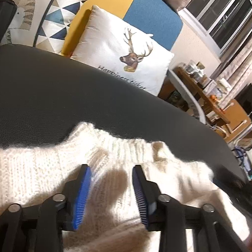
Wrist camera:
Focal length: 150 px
(1) What's the camera's distance to the cluttered wooden shelf at (211, 94)?
A) 0.597 meters
B) 1.171 meters
Solution: B
(2) the depth at the triangle-pattern cushion at (53, 20)?
A) 0.808 meters
B) 0.440 meters
C) 0.240 meters
D) 1.484 meters
Solution: B
(3) What's the front-to-back distance from point (209, 153) to the deer-print cushion at (122, 50), relative to the camera?
A) 0.160 meters
B) 0.275 meters
C) 0.054 meters
D) 0.093 meters
Solution: B
(4) Which one is closer to the lens, point (92, 240) or point (129, 26), in this image?
A) point (92, 240)
B) point (129, 26)
Solution: A
(5) How far apart are the deer-print cushion at (122, 50) and the cluttered wooden shelf at (211, 94) in real space, point to point?
A) 2.025 meters
B) 0.951 meters
C) 4.314 meters
Solution: B
(6) Which of these two is further from the camera: point (151, 189), point (56, 139)?
A) point (151, 189)
B) point (56, 139)
Solution: B
(7) Any idea how far point (129, 26) is from point (92, 240)?
A) 1.221 meters
B) 0.486 meters
C) 1.936 meters
D) 0.771 meters
Solution: D
(8) Along the viewing direction, how far away is point (218, 127)?
A) 1.278 meters
B) 0.624 meters
C) 0.893 meters
Solution: A
